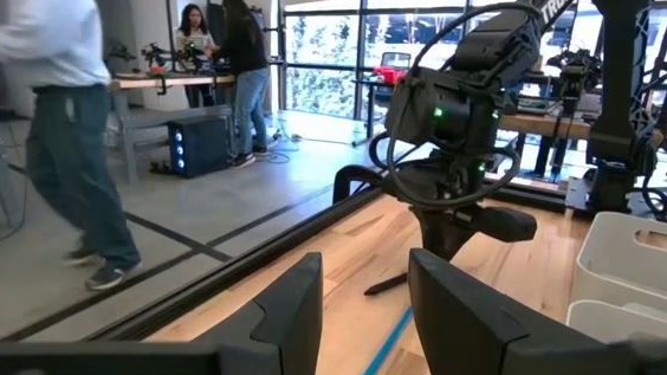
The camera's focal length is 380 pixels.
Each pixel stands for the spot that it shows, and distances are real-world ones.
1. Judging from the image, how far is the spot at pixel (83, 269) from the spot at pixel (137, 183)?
Close to 146.0 cm.
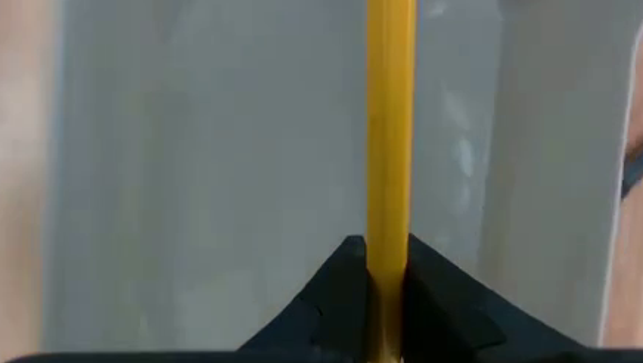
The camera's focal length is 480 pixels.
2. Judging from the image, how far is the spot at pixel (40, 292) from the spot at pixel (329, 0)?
Close to 12.6 cm.
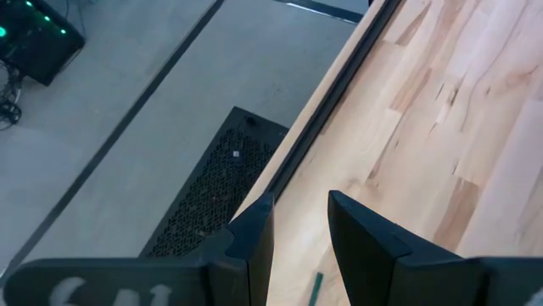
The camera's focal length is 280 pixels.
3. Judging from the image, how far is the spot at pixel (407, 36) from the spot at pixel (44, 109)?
Close to 249.7 cm.
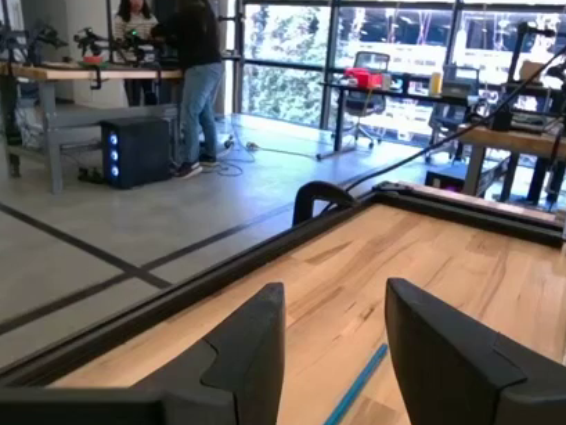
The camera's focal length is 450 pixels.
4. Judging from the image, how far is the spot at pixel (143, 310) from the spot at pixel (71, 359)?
Close to 7.6 cm.
